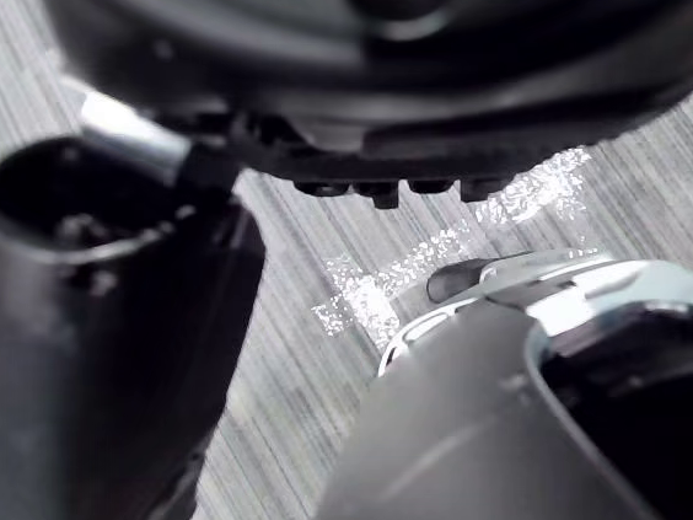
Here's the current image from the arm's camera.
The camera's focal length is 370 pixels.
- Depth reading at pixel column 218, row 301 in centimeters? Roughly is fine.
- 6 cm.
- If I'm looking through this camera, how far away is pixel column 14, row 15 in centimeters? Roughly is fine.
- 78 cm.
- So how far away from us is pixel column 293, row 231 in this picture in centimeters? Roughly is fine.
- 68 cm.
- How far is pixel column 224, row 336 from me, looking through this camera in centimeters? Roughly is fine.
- 7 cm.
